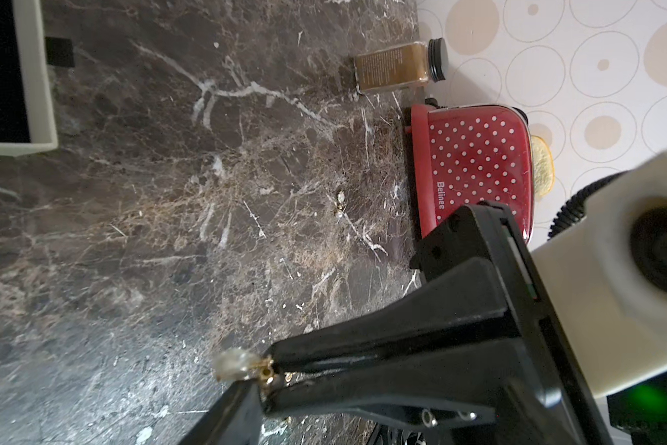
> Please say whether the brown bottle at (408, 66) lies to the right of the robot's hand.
yes
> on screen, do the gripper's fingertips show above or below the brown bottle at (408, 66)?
below
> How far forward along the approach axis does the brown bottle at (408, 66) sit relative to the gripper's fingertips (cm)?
33.9cm
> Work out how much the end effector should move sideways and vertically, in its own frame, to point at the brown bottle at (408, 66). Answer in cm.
right by 3.7cm, up by 4.8cm
